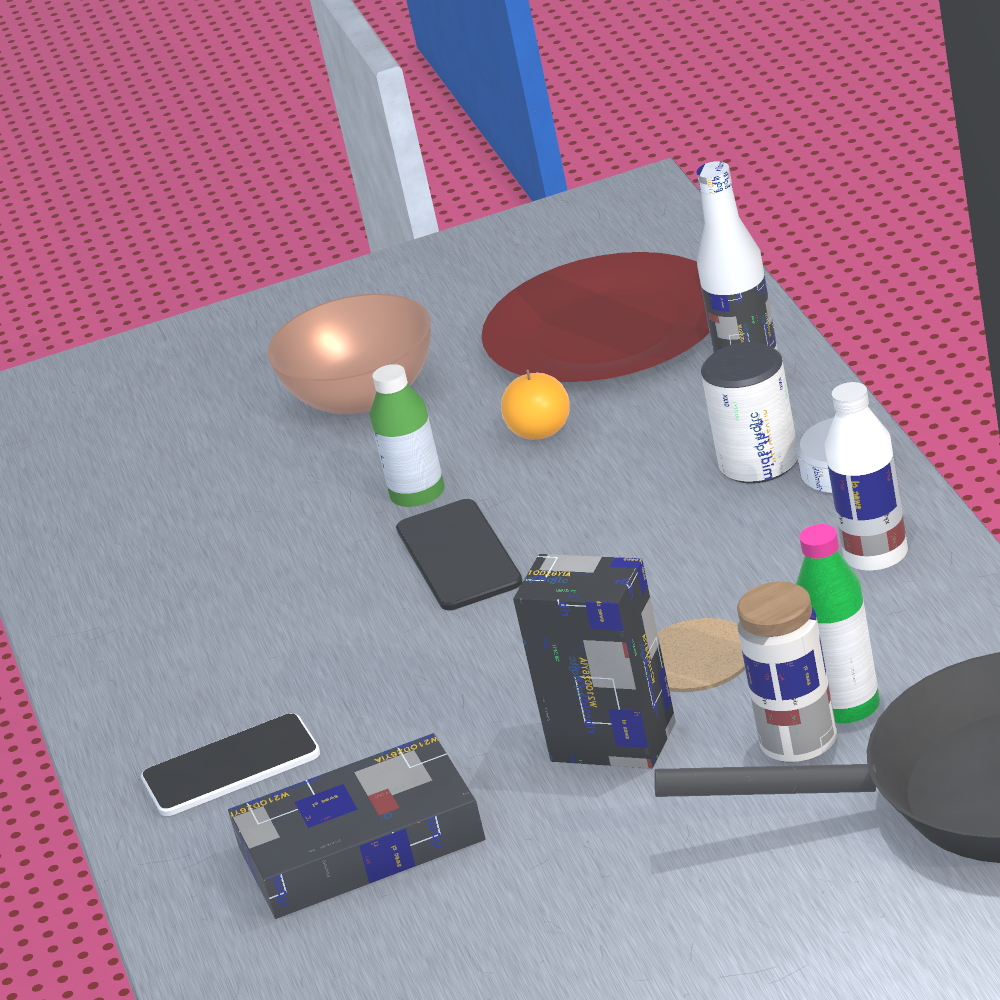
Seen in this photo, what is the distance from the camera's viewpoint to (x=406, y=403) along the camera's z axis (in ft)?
10.840

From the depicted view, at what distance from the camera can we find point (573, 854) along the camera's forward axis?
2.869 m

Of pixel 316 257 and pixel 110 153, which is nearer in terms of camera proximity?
pixel 316 257

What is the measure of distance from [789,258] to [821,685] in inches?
107.05

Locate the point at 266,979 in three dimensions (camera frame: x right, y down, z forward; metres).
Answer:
(-0.182, 0.374, 2.811)

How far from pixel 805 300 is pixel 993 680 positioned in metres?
2.559

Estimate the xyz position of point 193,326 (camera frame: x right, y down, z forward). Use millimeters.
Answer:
(-317, -179, 3727)

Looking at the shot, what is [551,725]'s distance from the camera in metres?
2.954

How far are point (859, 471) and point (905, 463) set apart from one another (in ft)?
0.643

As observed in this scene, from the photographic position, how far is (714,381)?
322.5 cm

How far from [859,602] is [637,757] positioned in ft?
0.730

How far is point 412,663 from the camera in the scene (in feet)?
10.291

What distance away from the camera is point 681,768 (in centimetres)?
281.9

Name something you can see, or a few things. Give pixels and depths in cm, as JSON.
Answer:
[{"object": "can", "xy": [750, 412], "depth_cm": 322.7}, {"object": "plate", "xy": [599, 317], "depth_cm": 357.3}]

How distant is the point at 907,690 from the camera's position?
9.483ft

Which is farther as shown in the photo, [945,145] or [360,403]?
[945,145]

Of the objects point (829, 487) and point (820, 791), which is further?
point (829, 487)

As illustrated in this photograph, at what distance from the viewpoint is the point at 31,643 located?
3280mm
